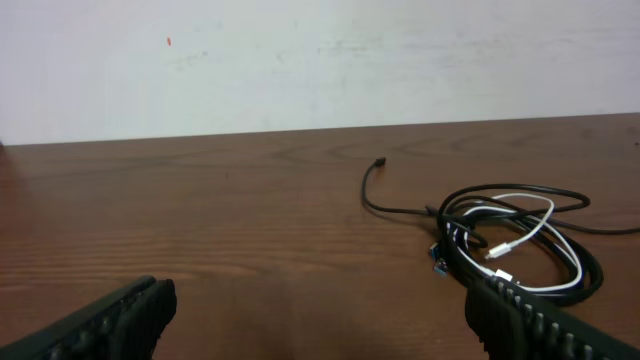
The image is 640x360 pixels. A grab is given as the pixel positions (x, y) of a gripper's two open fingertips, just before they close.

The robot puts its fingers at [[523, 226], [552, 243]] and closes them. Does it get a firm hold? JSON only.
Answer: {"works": true}

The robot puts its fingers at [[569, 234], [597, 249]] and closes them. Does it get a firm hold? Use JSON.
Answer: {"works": false, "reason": "misses"}

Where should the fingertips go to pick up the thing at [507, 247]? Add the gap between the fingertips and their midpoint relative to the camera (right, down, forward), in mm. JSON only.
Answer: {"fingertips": [[515, 235], [539, 251]], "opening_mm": 27, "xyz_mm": [209, 64, 328]}

